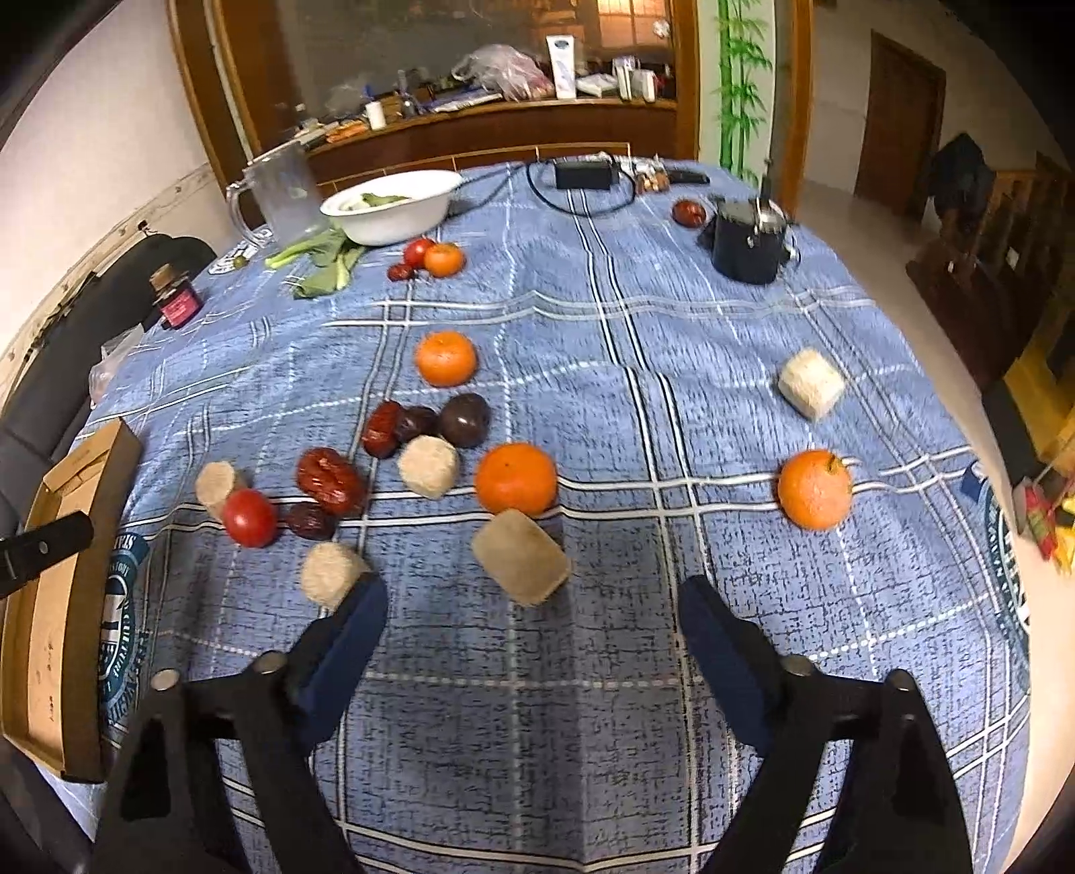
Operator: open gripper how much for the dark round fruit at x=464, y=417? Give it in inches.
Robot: Looks like 1.0 inches.
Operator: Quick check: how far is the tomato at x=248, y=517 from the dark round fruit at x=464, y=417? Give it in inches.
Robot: Close to 4.8 inches.
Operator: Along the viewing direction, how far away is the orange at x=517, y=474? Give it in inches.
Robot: The camera is 6.4 inches from the orange at x=517, y=474.
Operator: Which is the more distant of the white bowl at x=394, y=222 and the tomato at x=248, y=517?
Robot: The white bowl, by depth.
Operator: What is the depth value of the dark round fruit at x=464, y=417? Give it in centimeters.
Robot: Its depth is about 19.2 centimeters.
